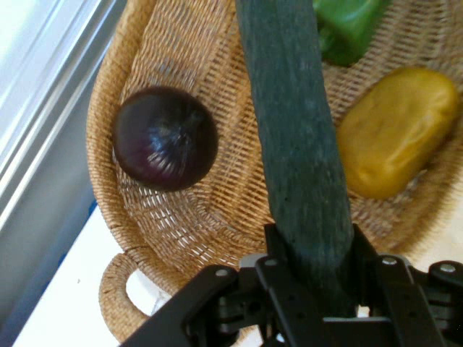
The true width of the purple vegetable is 7.7 cm.
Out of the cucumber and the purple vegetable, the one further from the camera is the purple vegetable.
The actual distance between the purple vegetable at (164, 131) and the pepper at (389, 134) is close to 15.0 cm.
